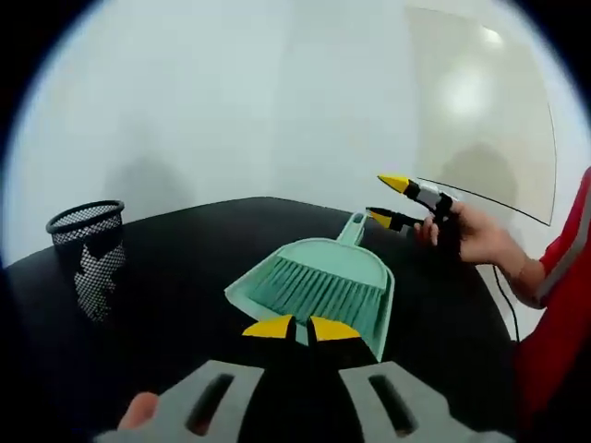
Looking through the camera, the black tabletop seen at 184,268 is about 20 cm away.
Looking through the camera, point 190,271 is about 20 cm away.
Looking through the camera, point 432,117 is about 40 cm away.
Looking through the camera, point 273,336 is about 8 cm away.
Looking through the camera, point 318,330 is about 9 cm away.
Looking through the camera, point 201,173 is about 49 cm away.
